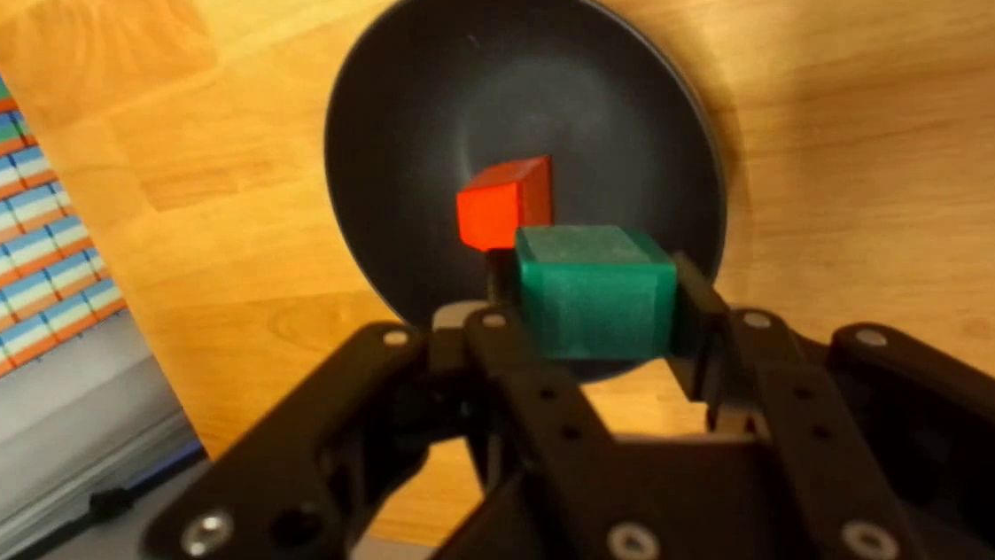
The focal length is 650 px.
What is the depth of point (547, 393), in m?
0.10
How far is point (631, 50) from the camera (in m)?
0.24
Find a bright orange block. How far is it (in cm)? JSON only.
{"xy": [493, 210], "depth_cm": 28.2}
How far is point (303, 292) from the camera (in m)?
0.43
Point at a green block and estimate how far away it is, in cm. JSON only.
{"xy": [599, 303], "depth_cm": 14.6}
